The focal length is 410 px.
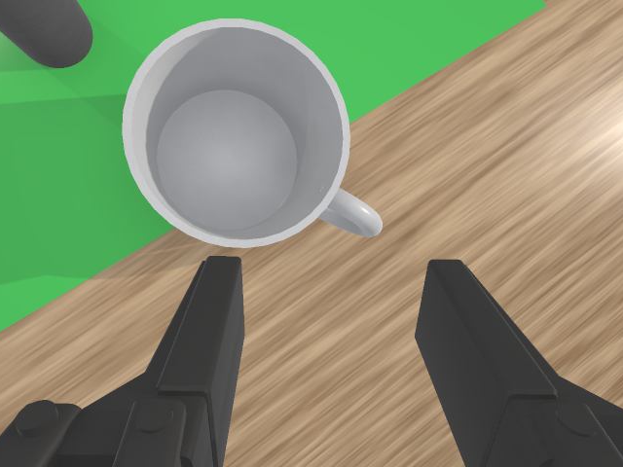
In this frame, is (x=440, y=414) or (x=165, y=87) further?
(x=440, y=414)

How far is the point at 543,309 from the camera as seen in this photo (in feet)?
0.957

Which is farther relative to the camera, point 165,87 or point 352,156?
point 352,156

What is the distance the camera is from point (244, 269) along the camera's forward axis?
0.774 feet

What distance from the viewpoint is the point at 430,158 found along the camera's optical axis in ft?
0.861

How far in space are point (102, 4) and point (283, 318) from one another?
19.6cm

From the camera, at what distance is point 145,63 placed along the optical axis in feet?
0.453

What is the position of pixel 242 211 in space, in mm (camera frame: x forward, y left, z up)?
(227, 38, 12)

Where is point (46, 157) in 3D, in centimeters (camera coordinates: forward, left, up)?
(20.4, 13.5, 3.9)

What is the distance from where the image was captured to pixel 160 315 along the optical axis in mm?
225

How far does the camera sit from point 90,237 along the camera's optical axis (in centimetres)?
21.1

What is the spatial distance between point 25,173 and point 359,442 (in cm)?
24.7

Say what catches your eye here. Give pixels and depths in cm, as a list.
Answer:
- mug (240, 136): 22.5 cm

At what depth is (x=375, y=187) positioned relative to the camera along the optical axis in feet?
0.833

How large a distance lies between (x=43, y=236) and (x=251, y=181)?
0.111m

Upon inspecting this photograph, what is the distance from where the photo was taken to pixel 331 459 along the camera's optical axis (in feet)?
0.843

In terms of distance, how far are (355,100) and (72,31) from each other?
0.490 ft
